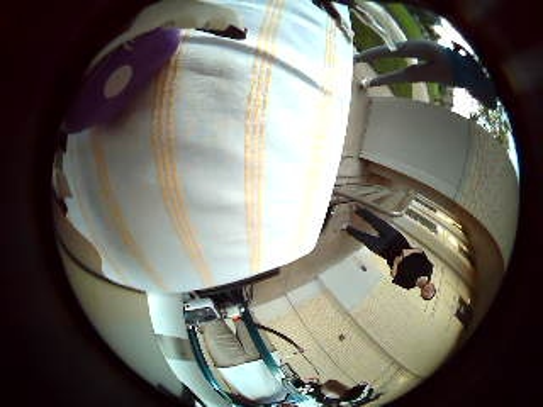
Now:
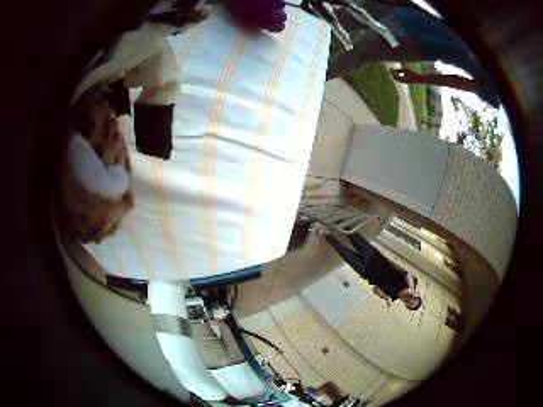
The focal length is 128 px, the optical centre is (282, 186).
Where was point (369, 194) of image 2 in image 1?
[391, 173]
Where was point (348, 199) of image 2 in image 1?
[368, 179]
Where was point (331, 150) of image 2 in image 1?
[349, 124]
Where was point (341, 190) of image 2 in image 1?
[360, 170]
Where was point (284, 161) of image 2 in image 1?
[314, 85]
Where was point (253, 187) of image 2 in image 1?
[258, 128]
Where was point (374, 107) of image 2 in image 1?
[389, 79]
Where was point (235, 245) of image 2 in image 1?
[234, 245]
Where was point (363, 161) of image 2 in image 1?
[384, 137]
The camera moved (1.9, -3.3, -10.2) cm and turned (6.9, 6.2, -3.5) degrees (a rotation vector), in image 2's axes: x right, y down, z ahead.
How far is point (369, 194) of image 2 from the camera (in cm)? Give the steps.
In image 1: (391, 173)
Lens distortion: too large to triangulate
Depth ≈ 144.3 cm
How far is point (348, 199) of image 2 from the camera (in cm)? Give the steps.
In image 1: (368, 179)
Lens distortion: too large to triangulate
Depth ≈ 192.5 cm
